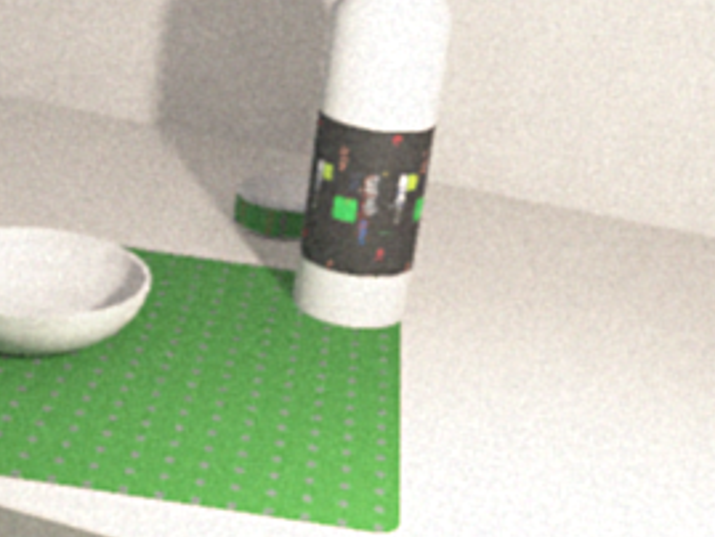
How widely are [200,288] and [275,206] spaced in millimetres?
142

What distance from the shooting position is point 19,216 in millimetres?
1291

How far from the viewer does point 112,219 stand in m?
1.316

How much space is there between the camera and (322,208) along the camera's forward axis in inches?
45.16

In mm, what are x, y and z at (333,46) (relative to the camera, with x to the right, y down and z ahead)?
(-17, -160, 1115)

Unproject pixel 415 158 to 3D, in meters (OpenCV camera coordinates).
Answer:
(0.042, -0.080, 1.133)

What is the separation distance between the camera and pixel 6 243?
44.32 inches

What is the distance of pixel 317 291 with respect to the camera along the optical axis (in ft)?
3.827

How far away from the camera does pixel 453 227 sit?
1418 mm

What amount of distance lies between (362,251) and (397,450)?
20.2 cm

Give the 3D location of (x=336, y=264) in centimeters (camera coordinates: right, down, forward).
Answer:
(-1.6, -0.3, 115.2)

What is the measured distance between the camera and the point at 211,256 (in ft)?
4.154

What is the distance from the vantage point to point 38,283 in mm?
1125

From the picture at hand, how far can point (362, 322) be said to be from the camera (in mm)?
1167
